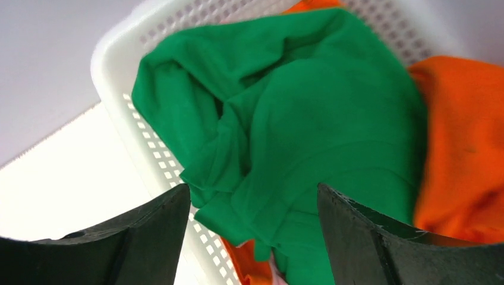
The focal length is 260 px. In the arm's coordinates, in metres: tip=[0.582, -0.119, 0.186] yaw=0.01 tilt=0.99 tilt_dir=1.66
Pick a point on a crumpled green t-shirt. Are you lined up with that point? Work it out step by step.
Crumpled green t-shirt: pixel (298, 119)
Where the gripper would land if lowered vertically: (262, 191)
Offset right in the picture ≈ 0.029 m
Offset up in the picture ≈ 0.053 m
Picture right, in the arm's axes = (cos(yaw), sin(yaw)) = (cos(0.01), sin(0.01)) = (1.000, 0.010)
Picture up, in the arm's axes = (-sin(yaw), cos(yaw)) = (-0.010, 1.000)
Move = offset right * picture right + offset up * picture up = 0.029 * (1.000, 0.010) + 0.053 * (-0.010, 1.000) = (0.028, 0.053) m
Target = tip + move = (0.582, -0.119) + (0.028, 0.053) = (0.610, -0.066) m
Distance to move = sqrt(0.028^2 + 0.053^2) = 0.060 m
Lined up (within 0.02 m)? 0.060 >= 0.02, so no
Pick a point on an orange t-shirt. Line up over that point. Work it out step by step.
Orange t-shirt: pixel (464, 149)
Where the gripper would land if lowered vertically: (262, 191)
Offset right in the picture ≈ 0.130 m
Offset up in the picture ≈ 0.025 m
Picture right, in the arm's axes = (cos(yaw), sin(yaw)) = (cos(0.01), sin(0.01)) = (1.000, 0.010)
Picture up, in the arm's axes = (-sin(yaw), cos(yaw)) = (-0.010, 1.000)
Move = offset right * picture right + offset up * picture up = 0.130 * (1.000, 0.010) + 0.025 * (-0.010, 1.000) = (0.130, 0.026) m
Target = tip + move = (0.582, -0.119) + (0.130, 0.026) = (0.712, -0.093) m
Distance to move = sqrt(0.130^2 + 0.026^2) = 0.133 m
Lined up before the move (within 0.02 m)? 0.133 >= 0.02, so no
